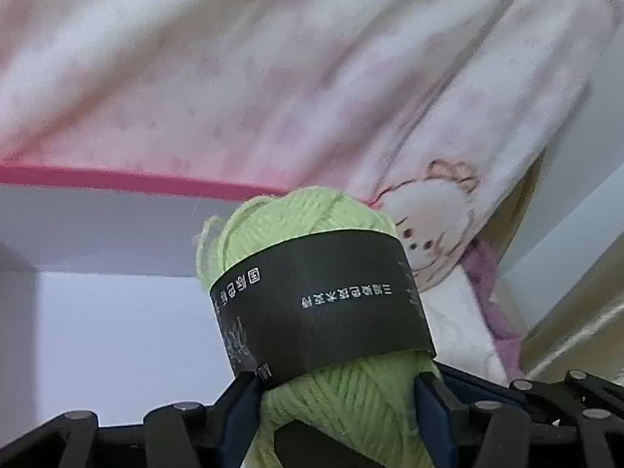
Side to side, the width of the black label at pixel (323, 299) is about 3.9 centimeters.
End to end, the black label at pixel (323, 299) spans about 6.3 centimeters.
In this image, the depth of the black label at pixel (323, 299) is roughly 14.1 centimeters.
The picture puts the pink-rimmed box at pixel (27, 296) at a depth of 27.1 centimeters.
